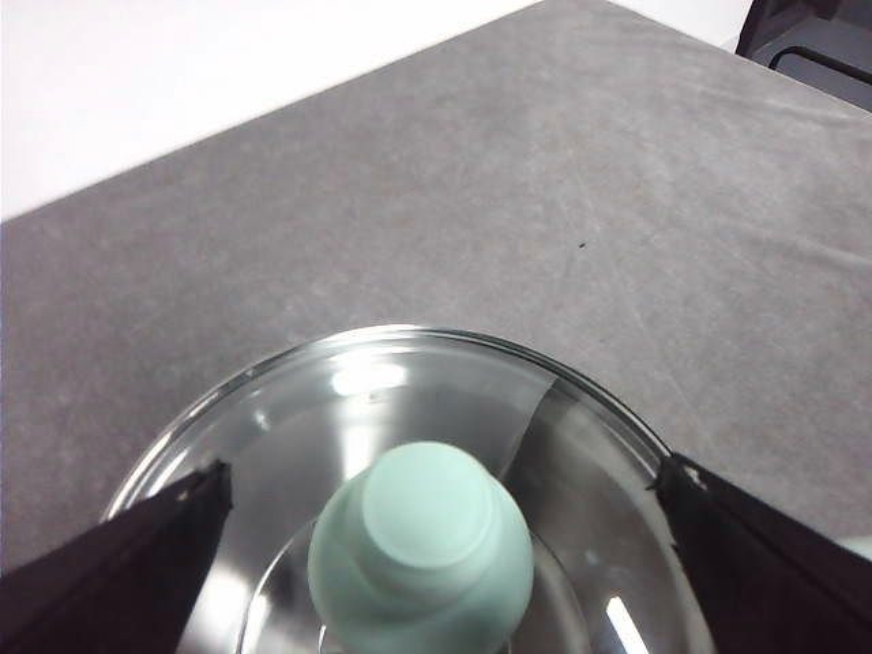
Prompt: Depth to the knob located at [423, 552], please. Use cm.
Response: 11.8

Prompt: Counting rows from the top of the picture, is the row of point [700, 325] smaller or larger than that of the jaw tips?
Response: smaller

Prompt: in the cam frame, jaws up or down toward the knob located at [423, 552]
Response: down

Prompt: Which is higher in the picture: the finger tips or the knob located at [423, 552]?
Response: the finger tips

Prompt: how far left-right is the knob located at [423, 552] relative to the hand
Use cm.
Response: left: 0.5

